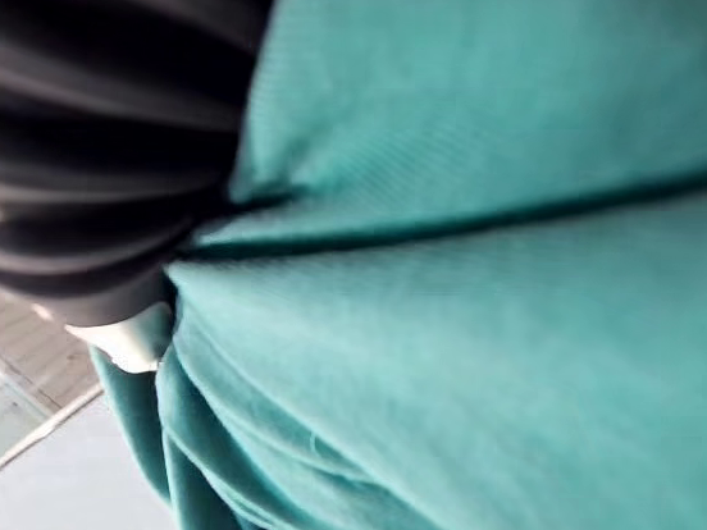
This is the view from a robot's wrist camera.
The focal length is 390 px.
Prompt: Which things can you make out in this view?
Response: Teal cloth, a black ridged object, a small white piece, and a pale surface.

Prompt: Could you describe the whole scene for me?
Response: A large piece of teal cloth fills most of the view, with deep folds gathering toward the left. A black ridged object presses up against it at the upper left, with a small white piece just below. Part of a pale surface and some wood-like, light brown material show at the lower left.

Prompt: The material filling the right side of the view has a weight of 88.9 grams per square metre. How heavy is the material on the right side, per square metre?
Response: It weighs 88.9 grams per square metre.

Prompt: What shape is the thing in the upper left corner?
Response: It is rounded, with a series of curved ridges like a bellows.

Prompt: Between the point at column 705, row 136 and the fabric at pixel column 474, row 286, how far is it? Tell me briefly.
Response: Looks like 2.8cm.

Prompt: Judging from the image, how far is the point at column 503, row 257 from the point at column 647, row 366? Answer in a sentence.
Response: My estimate is 2.0cm.

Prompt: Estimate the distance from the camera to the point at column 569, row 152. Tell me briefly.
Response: Estimated at 4.9cm.

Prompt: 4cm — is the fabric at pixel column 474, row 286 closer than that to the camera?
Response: no

